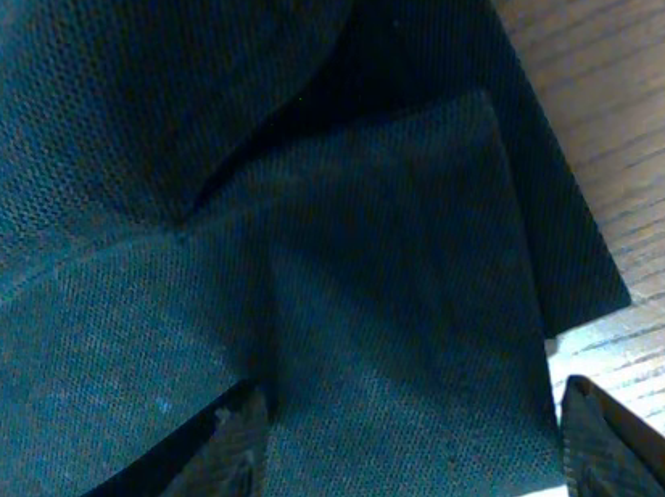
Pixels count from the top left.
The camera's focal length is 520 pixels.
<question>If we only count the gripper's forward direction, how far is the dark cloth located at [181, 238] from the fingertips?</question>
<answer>1.1 cm.</answer>
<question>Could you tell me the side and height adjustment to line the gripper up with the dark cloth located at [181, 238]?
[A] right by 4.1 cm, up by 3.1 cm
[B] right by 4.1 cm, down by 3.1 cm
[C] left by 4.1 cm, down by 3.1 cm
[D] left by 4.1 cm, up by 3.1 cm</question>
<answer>[D]</answer>
